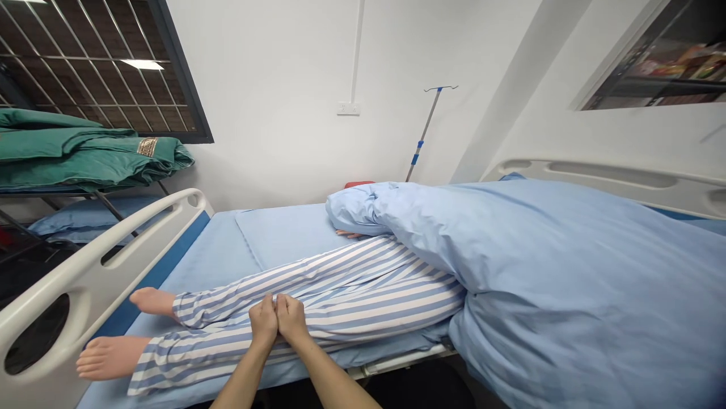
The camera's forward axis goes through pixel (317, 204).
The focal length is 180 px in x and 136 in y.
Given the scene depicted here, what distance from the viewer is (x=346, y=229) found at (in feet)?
2.640

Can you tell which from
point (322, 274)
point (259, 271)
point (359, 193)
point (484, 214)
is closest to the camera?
point (484, 214)

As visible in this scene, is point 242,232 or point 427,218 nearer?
point 427,218

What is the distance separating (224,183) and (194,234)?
26.04 inches

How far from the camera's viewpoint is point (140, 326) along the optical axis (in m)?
0.469

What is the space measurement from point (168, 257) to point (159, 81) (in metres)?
1.420

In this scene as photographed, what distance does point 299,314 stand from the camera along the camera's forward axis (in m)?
0.375

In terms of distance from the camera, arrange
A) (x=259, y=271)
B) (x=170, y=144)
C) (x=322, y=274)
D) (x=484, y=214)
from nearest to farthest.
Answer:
(x=484, y=214) < (x=322, y=274) < (x=259, y=271) < (x=170, y=144)

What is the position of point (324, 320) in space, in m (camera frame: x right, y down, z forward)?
(0.017, 0.357, 0.408)

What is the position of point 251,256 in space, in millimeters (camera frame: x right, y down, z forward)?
(-268, 278, 709)

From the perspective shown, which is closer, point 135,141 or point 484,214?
point 484,214

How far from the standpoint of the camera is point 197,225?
2.919 ft

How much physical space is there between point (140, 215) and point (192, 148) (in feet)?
3.219

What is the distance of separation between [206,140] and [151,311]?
131.4 cm

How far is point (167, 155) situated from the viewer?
1038 millimetres

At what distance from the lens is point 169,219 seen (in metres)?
0.693

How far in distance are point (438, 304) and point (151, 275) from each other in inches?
33.36

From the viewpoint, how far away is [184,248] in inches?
29.41

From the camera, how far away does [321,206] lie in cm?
111.0

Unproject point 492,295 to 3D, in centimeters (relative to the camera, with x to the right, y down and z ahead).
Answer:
(33.7, 23.4, 33.9)

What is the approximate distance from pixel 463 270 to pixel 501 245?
0.342 feet

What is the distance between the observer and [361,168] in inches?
55.02
